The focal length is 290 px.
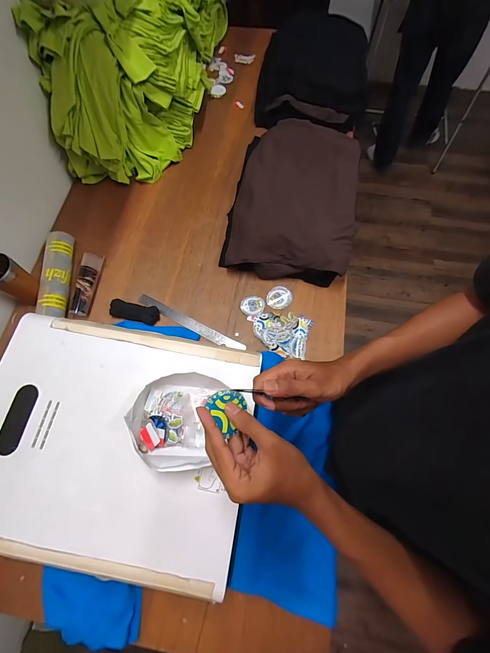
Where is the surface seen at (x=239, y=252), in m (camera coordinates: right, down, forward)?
(-0.014, -0.192, 0.747)

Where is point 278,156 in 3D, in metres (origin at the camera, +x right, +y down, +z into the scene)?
(0.102, -0.512, 0.866)

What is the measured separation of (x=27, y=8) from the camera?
693 millimetres

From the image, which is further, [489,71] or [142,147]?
[489,71]

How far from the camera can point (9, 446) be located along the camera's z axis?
512 mm

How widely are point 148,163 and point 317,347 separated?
2.502ft

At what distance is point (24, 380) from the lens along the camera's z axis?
54.4 centimetres

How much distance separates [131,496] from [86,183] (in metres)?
0.934

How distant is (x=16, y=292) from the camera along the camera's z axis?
0.720m

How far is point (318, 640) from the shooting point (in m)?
0.553

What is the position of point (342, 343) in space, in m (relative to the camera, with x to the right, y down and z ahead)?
(0.251, 0.043, 0.742)

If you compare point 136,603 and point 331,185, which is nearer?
point 136,603

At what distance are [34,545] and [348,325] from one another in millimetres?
1488

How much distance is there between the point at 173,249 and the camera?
0.847 meters

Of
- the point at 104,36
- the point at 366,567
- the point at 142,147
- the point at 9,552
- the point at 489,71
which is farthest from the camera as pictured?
the point at 489,71

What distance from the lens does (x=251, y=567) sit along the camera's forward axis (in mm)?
556

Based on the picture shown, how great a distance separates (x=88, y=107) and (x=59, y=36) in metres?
0.147

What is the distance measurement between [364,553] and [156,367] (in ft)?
1.401

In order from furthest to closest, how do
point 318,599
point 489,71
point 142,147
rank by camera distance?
point 489,71 > point 142,147 > point 318,599

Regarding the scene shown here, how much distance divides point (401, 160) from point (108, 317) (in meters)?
2.207

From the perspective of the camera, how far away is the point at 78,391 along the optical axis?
547 mm

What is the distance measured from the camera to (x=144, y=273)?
0.831 m

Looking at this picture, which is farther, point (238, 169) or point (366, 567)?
point (238, 169)
